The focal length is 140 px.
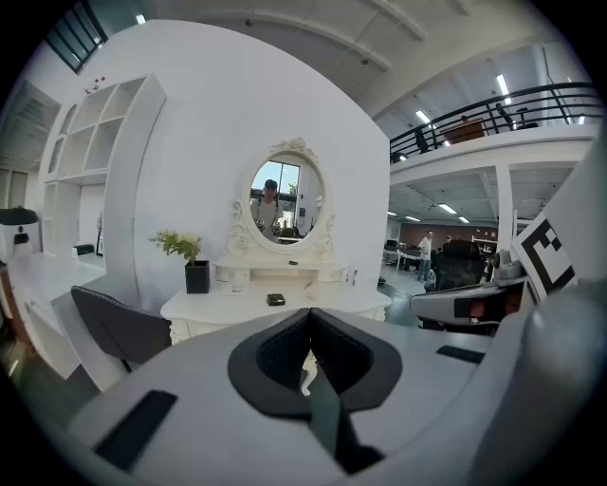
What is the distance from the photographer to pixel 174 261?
0.638 meters

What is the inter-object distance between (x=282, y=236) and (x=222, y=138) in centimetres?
69.7

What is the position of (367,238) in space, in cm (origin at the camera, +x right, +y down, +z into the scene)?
(51.1, -2.1, 111.3)

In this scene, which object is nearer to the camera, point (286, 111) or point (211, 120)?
point (211, 120)

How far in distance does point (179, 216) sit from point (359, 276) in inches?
52.10

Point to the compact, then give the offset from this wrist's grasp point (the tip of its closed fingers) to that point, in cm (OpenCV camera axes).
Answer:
[276,298], offset (-12.0, 17.4, 43.0)

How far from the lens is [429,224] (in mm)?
4645

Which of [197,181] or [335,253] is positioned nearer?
[197,181]

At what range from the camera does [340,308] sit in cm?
54.4

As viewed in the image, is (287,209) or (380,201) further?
(380,201)

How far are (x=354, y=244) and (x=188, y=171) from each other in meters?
1.189

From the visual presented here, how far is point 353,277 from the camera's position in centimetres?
78.4

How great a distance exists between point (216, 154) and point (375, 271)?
1475 mm

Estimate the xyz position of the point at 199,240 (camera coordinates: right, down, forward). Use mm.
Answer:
(-528, -3, 628)

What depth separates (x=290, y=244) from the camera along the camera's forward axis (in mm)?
860

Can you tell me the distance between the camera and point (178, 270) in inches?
25.59

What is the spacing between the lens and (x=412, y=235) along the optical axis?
16.658ft

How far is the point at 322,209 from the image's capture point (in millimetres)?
905
